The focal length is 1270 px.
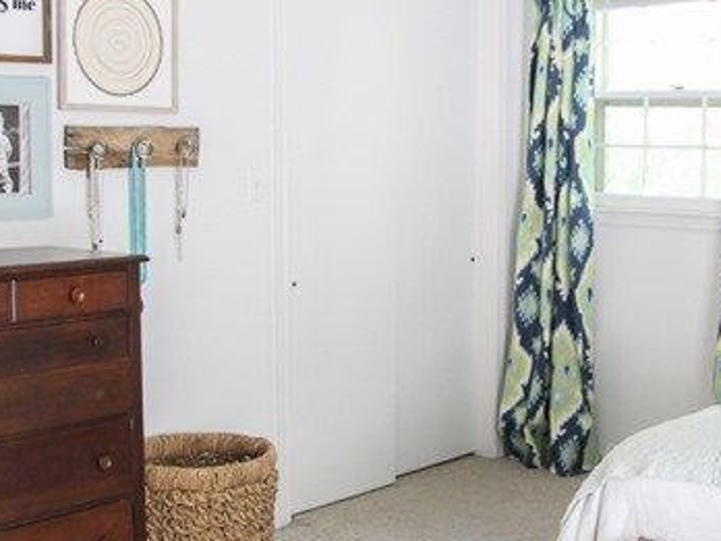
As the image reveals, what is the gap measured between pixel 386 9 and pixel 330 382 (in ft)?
4.78

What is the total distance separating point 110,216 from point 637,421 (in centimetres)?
241

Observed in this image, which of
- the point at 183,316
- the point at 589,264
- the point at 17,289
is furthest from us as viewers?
the point at 589,264

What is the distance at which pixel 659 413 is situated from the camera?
520cm

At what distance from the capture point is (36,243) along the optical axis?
3.94m

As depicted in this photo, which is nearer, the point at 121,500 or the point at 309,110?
the point at 121,500

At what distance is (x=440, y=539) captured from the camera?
4.44 meters

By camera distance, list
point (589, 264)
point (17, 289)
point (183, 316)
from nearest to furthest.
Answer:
point (17, 289) < point (183, 316) < point (589, 264)

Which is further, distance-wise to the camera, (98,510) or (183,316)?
(183,316)

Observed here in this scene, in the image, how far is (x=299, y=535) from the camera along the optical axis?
454 centimetres

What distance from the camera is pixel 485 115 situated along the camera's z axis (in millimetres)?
5419

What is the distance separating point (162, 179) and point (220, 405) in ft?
2.64

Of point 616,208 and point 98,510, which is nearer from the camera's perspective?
point 98,510

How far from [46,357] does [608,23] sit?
2.95 metres

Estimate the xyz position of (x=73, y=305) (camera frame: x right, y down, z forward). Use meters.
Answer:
(-0.75, 0.09, 3.47)

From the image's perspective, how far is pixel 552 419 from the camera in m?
5.27

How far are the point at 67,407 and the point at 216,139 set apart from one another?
124 centimetres

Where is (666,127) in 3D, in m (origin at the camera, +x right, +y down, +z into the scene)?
(1.26, -0.59, 5.17)

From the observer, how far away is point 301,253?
4.75 metres

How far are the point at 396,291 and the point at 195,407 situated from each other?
111 centimetres

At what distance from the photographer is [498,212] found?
543cm

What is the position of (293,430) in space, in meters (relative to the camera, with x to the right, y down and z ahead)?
(-0.24, 0.59, 4.75)

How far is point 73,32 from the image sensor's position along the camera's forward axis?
13.0 feet
